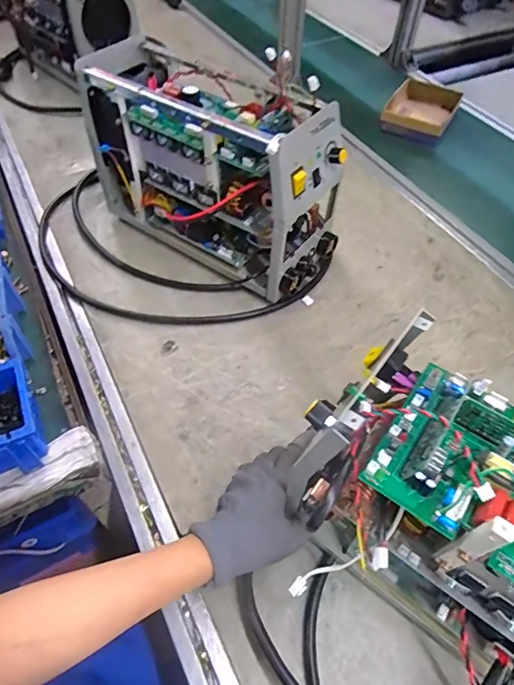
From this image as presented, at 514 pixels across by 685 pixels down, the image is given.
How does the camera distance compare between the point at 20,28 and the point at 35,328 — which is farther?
the point at 20,28

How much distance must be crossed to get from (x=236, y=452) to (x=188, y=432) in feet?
0.21

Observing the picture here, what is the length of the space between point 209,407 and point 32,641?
0.29 meters

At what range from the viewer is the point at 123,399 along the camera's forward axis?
56.3 cm

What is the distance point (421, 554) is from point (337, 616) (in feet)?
0.40

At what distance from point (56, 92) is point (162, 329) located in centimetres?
83.7

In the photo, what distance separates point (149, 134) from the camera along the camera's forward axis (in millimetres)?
608

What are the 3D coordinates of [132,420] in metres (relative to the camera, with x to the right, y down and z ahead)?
(-0.152, 0.095, 0.545)

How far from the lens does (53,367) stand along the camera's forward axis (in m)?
0.56

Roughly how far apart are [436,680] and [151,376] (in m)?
0.44

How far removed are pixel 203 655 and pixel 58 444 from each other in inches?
10.26

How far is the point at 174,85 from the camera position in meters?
0.63

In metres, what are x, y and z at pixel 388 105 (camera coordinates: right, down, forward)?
(0.283, -0.508, 0.957)

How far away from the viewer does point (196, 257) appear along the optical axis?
714 millimetres

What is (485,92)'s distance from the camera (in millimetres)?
1191

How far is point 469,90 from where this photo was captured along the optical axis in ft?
3.94

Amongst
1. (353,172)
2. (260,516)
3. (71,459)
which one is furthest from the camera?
(353,172)

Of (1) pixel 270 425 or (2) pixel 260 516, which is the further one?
(1) pixel 270 425

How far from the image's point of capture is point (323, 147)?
55.0 cm

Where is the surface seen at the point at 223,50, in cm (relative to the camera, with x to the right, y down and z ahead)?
(-8.6, -75.1, 114.5)

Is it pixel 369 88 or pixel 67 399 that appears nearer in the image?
pixel 67 399

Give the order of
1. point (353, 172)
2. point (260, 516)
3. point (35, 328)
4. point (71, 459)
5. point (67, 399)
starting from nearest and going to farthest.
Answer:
point (260, 516)
point (71, 459)
point (67, 399)
point (35, 328)
point (353, 172)

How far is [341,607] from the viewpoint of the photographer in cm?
43.7
